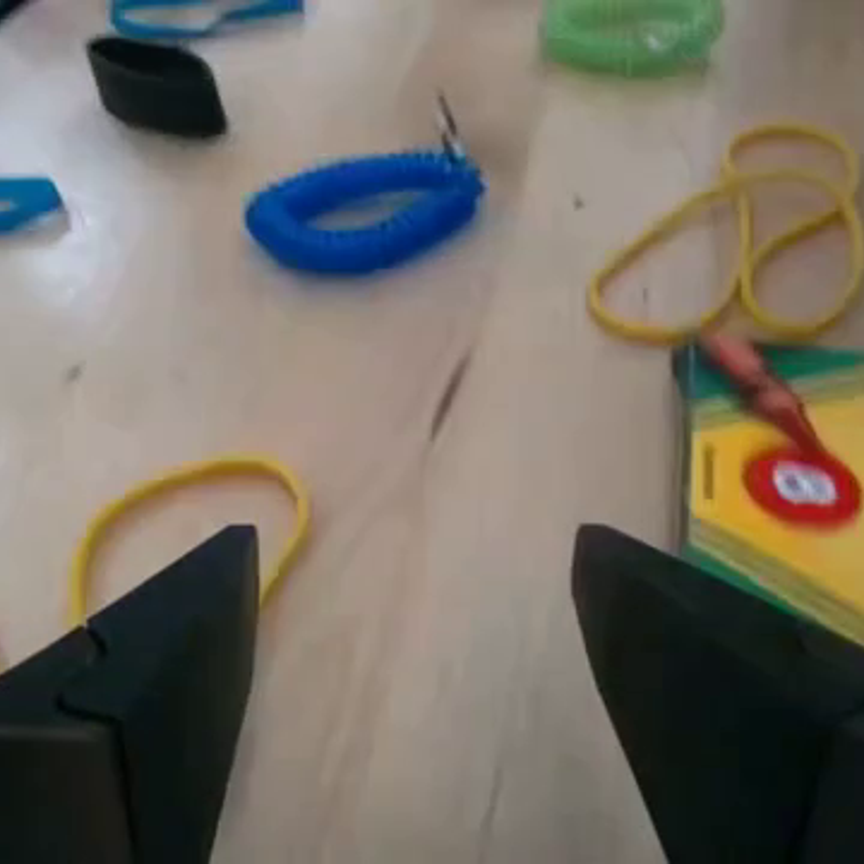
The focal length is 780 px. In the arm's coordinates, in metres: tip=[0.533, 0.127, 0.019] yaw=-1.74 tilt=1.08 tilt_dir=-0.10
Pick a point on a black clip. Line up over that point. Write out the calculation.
Black clip: at (157, 87)
Going straight down, the gripper lands at: (437, 655)
Error right in the image: about -0.073 m
Error up in the image: about 0.181 m
Image right, in the arm's axes = (cos(yaw), sin(yaw)) = (cos(-1.74), sin(-1.74)) = (-0.168, -0.986)
Image up, in the arm's axes = (-sin(yaw), cos(yaw)) = (0.986, -0.168)
Move = error right * image right + error up * image up = -0.073 * (-0.168, -0.986) + 0.181 * (0.986, -0.168) = (0.191, 0.042) m
New position = tip + move = (0.533, 0.127) + (0.191, 0.042) = (0.724, 0.169) m
Length of the move = sqrt(0.191^2 + 0.042^2) = 0.196 m
Already lined up (within 0.02 m)? 0.196 >= 0.02, so no
